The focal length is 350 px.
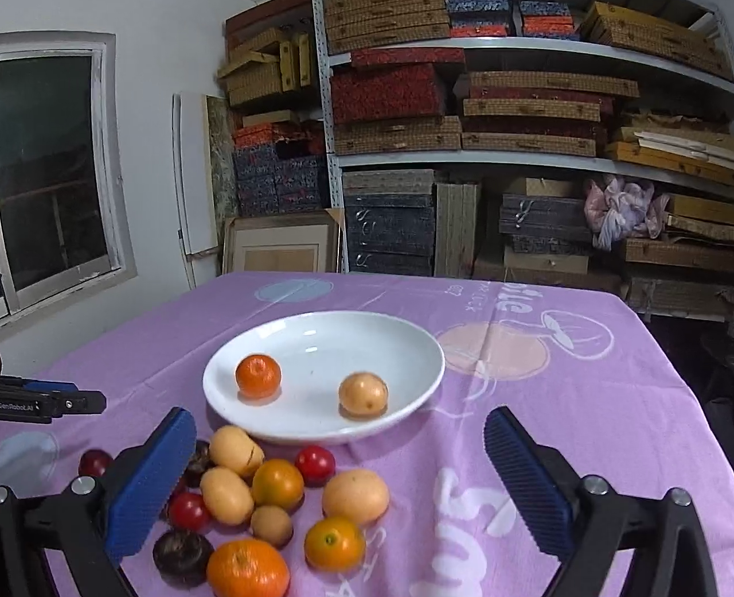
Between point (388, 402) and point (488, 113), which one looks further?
point (488, 113)

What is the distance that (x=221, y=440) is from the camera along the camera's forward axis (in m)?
0.24

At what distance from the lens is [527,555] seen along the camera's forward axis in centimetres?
17.0

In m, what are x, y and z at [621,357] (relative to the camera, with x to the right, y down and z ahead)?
(0.351, 0.076, 0.385)

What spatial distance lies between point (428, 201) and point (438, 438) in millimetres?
1222

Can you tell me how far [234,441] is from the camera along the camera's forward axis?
241 millimetres

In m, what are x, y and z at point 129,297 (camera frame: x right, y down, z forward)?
(-1.029, -0.013, 1.289)

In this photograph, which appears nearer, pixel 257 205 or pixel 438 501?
pixel 438 501

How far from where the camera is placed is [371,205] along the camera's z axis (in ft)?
4.87

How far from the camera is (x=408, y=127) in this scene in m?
1.26

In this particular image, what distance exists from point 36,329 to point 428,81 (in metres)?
1.72

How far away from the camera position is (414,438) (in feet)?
0.96

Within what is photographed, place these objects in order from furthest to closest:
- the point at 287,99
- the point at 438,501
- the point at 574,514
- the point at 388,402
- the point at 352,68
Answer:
1. the point at 287,99
2. the point at 352,68
3. the point at 388,402
4. the point at 438,501
5. the point at 574,514

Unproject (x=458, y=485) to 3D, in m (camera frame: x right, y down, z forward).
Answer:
(0.071, 0.138, 0.232)

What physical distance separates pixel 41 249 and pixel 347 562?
158.9 cm

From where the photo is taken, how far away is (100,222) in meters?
1.21

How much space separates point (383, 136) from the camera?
4.315 ft

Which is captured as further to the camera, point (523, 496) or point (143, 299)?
point (143, 299)

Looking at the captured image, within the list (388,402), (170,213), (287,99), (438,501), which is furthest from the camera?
(287,99)

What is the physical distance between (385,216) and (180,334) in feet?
3.61

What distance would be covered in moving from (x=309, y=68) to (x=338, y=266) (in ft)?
3.17

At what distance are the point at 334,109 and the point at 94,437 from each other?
4.466 feet

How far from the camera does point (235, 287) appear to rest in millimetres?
772
